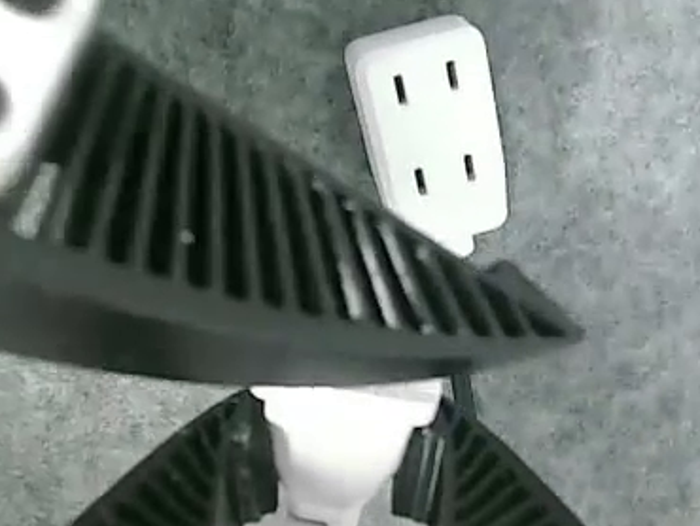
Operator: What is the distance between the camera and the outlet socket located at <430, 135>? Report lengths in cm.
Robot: It's roughly 19.5 cm from the lens.
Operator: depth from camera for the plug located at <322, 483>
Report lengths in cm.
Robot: 12.1 cm, roughly.
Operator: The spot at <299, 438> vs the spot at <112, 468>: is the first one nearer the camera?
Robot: yes
